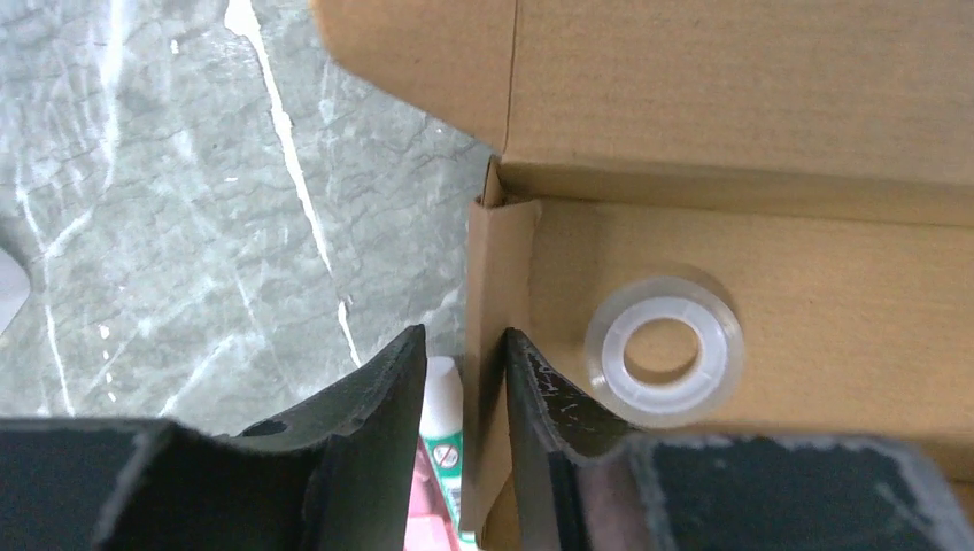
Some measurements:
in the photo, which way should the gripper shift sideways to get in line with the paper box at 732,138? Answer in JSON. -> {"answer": "right"}
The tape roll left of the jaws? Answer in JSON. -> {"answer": false}
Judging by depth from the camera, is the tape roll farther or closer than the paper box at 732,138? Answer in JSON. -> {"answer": "farther"}
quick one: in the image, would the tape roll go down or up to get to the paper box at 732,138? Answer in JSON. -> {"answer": "up"}
